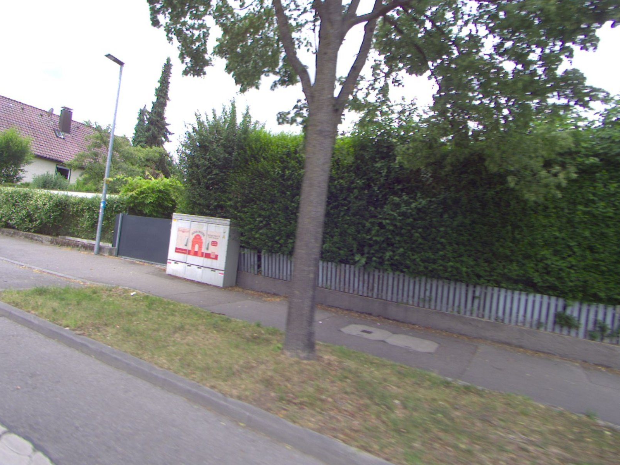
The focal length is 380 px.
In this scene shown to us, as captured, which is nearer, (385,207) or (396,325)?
(396,325)

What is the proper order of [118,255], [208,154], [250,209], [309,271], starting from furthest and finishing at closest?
1. [118,255]
2. [208,154]
3. [250,209]
4. [309,271]

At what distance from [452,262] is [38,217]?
13.9m

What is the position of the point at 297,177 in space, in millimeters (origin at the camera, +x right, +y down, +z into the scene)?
(-282, -1177, 8608)

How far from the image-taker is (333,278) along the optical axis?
859cm

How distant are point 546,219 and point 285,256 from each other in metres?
5.15

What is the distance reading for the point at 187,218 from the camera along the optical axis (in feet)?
32.3

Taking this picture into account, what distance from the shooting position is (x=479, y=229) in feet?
22.8

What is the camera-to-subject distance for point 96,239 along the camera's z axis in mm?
13115

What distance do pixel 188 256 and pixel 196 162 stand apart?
233 centimetres

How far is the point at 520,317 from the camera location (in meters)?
6.83

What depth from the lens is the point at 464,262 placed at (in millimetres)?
7137

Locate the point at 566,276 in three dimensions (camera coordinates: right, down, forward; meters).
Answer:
(4.18, 0.69, 6.44)

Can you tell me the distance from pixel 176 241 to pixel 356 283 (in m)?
4.93

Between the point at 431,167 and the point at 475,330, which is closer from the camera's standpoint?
the point at 475,330

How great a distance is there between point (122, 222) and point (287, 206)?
6.67 meters

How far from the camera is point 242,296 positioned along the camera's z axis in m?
8.52

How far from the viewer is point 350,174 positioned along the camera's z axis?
27.5ft

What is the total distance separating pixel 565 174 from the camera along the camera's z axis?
6.40 metres

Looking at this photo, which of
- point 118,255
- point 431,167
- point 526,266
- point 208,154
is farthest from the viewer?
point 118,255

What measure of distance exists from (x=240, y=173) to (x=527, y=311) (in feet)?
21.7

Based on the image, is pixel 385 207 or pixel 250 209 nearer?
pixel 385 207

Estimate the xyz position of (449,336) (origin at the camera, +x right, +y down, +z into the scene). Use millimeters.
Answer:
(2511, 1815, 7002)
